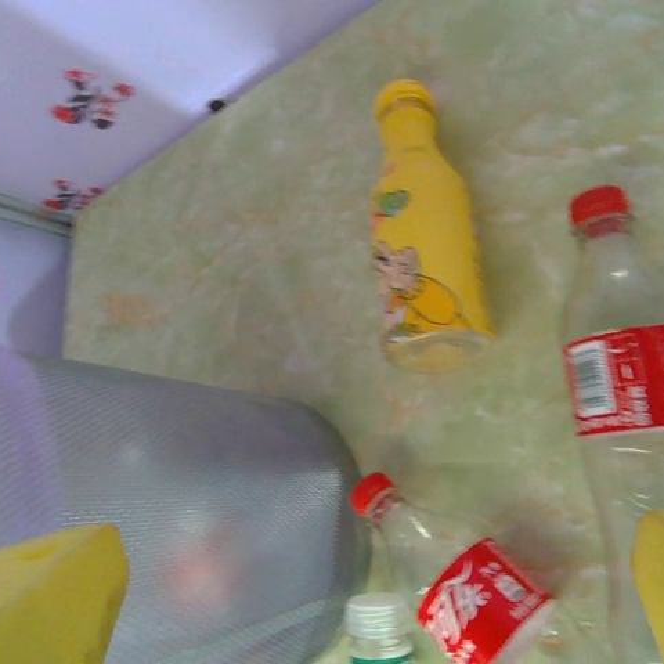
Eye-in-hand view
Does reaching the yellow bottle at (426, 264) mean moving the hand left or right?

Right.

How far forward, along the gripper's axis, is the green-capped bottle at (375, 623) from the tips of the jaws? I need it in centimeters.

~15.3cm.

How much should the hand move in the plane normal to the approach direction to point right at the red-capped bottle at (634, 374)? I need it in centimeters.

Right 11.8cm, down 4.6cm.

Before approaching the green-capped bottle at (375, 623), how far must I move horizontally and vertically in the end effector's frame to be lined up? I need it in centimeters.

Right 0.3cm, down 22.5cm.

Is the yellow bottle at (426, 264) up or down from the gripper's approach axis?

Down.

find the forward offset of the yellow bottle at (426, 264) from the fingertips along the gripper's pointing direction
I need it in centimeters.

~22.7cm.

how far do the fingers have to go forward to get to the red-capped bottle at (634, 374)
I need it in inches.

~5.6in.

